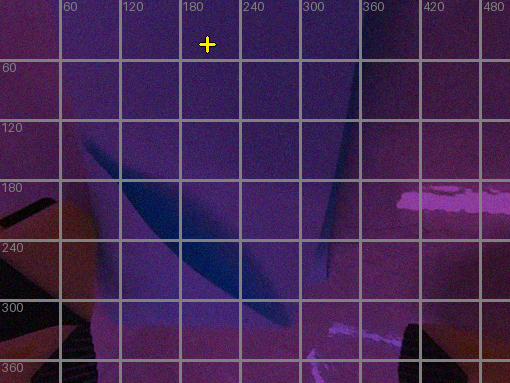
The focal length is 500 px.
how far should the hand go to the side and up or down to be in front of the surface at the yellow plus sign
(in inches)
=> left: 0.3 in, then up: 1.9 in
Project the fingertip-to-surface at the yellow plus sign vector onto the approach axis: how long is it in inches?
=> ~1.4 in
